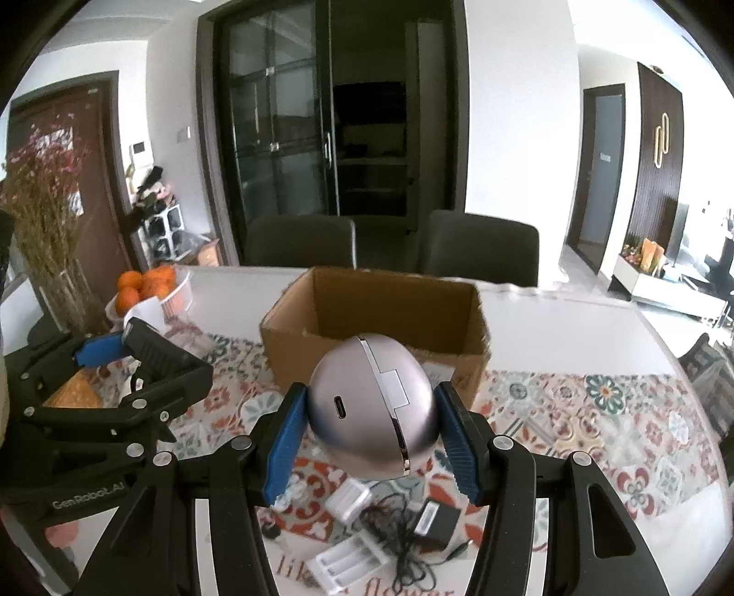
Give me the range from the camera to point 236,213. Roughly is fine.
The range from the camera to point 236,213 is 6 feet.

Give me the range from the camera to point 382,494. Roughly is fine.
The range from the camera to point 382,494 is 1 foot.

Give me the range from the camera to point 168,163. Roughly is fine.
The range from the camera to point 168,163 is 5 feet.

